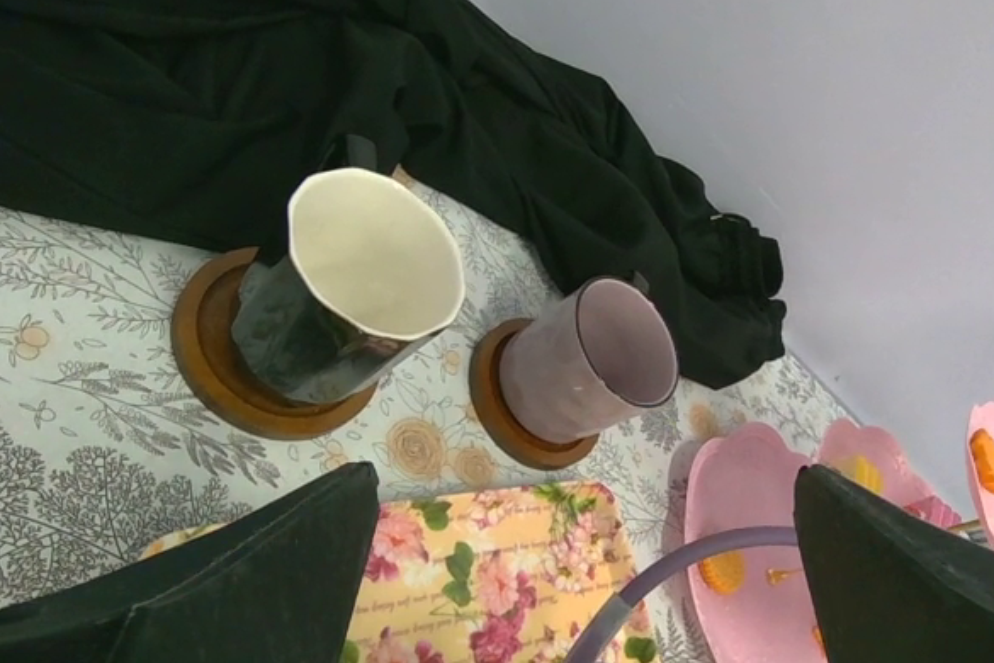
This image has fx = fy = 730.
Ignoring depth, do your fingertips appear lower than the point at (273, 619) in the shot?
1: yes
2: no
2
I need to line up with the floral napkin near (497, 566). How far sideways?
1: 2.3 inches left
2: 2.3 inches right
1
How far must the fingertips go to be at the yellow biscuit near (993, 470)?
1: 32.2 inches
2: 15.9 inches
2
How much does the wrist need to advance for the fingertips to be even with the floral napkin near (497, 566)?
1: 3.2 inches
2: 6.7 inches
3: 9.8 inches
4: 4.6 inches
4
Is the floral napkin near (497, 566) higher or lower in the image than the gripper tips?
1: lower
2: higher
1
